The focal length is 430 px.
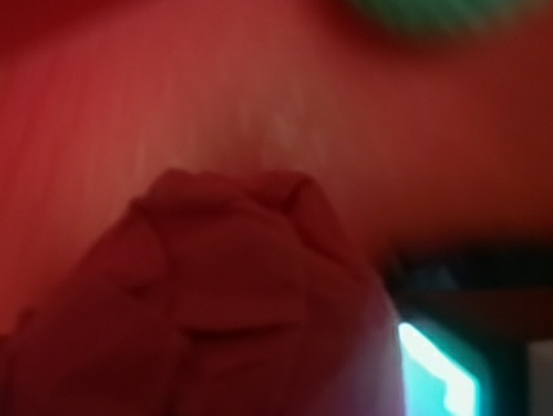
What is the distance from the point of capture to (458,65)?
0.300 ft

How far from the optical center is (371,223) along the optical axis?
9.2 cm

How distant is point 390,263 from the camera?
0.09m

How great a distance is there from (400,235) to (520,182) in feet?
0.10

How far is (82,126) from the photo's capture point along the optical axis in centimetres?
8.6

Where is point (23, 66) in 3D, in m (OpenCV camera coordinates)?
(-0.053, -0.030, 0.084)

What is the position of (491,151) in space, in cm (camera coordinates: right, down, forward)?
(4.7, -1.2, 9.4)

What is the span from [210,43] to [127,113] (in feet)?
0.07

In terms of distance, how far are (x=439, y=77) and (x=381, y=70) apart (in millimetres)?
13

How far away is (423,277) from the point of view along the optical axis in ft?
0.31

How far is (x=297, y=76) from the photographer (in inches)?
3.50

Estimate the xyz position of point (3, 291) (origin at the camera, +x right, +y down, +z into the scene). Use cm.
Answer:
(-6.0, 1.8, 8.7)

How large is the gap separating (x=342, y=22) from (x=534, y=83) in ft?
0.15

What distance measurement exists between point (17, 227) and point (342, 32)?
0.08 meters

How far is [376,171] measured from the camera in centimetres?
9.2

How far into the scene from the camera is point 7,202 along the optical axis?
8.6cm

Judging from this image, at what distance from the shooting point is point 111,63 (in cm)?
8.5

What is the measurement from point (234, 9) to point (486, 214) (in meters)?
0.07
